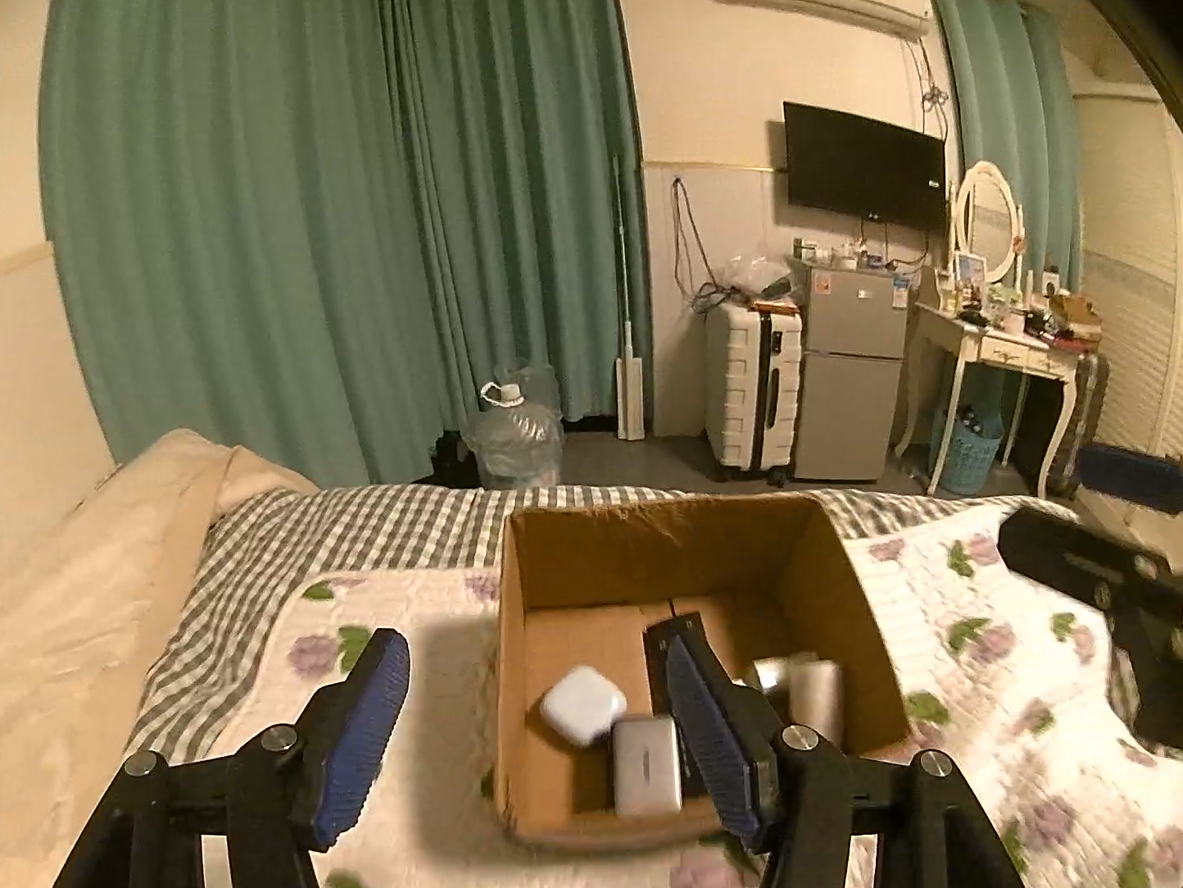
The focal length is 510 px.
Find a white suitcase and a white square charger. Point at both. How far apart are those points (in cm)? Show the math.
White suitcase: at (751, 382), depth ≈ 153.2 cm
White square charger: at (581, 704), depth ≈ 30.5 cm
Offset in the image plane ≈ 87.9 cm
Depth offset = 153.2 - 30.5 = 122.7 cm
Distance = √(offset in the image plane² + depth offset²) = √(87.9² + 122.7²) = 150.9 cm
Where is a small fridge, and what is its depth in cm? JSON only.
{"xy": [849, 375], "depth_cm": 145.3}
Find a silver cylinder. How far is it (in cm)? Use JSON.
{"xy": [816, 695], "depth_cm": 25.7}
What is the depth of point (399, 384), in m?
1.80
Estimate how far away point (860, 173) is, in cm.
129.1
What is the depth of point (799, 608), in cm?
33.4
